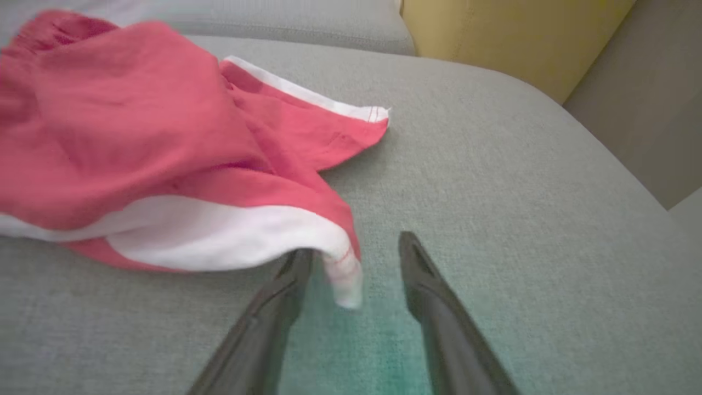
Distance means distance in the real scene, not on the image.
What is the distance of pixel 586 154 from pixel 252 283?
32.3cm

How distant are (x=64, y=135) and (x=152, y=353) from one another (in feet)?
0.334

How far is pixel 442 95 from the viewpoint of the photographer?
0.925ft

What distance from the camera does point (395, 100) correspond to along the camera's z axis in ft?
0.842

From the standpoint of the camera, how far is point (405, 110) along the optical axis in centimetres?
24.5

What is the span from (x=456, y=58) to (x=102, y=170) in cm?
56.3

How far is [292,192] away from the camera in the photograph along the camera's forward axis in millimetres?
116

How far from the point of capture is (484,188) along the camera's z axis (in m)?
0.196

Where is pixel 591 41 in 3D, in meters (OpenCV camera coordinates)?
(0.430, -0.318, 0.460)

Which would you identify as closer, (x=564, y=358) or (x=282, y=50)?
(x=564, y=358)

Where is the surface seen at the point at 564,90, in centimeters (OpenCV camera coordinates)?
(43.0, -26.2, 53.2)

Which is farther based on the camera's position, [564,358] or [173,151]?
[564,358]

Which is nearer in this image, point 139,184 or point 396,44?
point 139,184

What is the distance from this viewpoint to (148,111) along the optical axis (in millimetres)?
119

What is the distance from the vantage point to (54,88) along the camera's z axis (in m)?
0.122

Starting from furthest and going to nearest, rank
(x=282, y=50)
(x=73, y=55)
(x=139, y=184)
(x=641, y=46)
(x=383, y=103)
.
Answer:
(x=641, y=46), (x=282, y=50), (x=383, y=103), (x=73, y=55), (x=139, y=184)

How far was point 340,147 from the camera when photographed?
179mm

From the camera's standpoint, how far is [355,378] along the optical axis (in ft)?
0.388

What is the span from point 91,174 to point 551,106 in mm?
453

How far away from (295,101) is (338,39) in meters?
0.390

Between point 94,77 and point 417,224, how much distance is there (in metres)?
0.190

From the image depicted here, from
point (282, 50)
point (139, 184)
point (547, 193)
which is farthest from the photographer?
point (282, 50)

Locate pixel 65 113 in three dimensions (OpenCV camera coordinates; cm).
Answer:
(-12.8, -4.8, 11.5)
